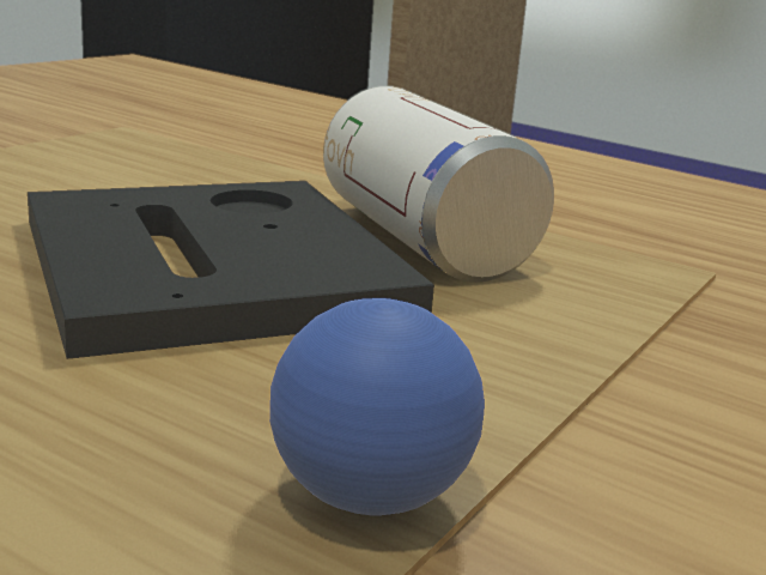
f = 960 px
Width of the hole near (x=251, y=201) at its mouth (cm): 4.0
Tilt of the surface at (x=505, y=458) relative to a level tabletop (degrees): 0
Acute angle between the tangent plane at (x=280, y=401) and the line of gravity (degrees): 13
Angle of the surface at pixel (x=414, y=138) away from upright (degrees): 49
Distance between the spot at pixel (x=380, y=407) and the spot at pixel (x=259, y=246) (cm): 19.1
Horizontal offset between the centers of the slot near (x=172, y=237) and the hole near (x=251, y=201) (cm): 6.6
